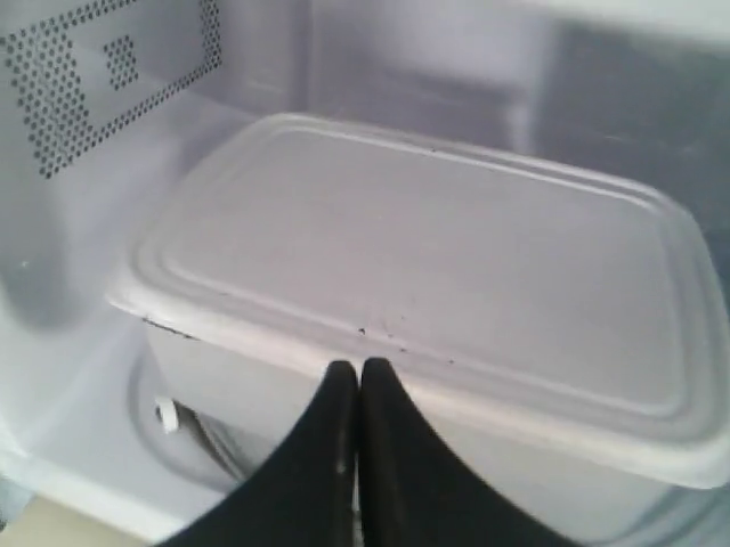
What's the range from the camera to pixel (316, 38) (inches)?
Depth: 14.1 inches.
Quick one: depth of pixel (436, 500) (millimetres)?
68 millimetres.
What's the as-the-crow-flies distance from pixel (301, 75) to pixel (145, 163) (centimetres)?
About 13.9 centimetres, straight-line.
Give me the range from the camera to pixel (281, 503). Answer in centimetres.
Pixel (281, 503) sits about 6.7 centimetres away.
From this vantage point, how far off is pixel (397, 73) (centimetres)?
Pixel (397, 73) sits about 36.9 centimetres away.
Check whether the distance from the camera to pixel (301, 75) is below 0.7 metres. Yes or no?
yes
